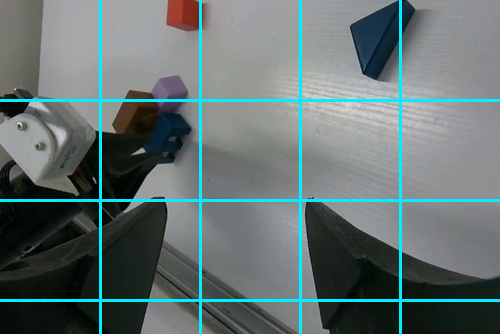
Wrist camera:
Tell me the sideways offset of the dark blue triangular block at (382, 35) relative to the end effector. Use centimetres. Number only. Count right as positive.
10.2
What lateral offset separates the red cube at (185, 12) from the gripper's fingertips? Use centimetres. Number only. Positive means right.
-6.5
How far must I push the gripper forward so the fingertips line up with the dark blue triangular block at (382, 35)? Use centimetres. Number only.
14.4
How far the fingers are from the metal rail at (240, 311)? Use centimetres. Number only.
28.5
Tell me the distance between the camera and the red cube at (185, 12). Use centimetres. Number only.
37.7
